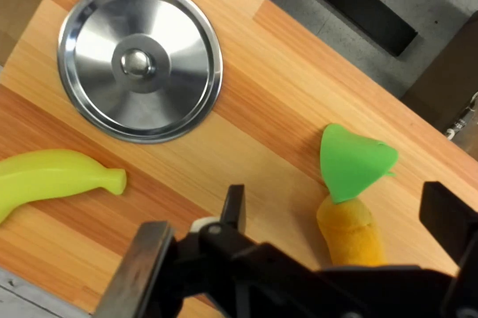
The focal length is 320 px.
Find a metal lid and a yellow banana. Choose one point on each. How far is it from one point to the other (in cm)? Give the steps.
Metal lid: pixel (140, 96), depth ≈ 20.7 cm
Yellow banana: pixel (54, 176), depth ≈ 19.3 cm
Difference across the image ≈ 6.7 cm
Depth difference = 20.7 − 19.3 = 1.4 cm
Straight-line distance = √(difference across the image² + depth difference²) = √(6.7² + 1.4²) = 6.8 cm
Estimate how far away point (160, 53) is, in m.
0.20
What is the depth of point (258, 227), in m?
0.23
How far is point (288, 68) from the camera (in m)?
0.21
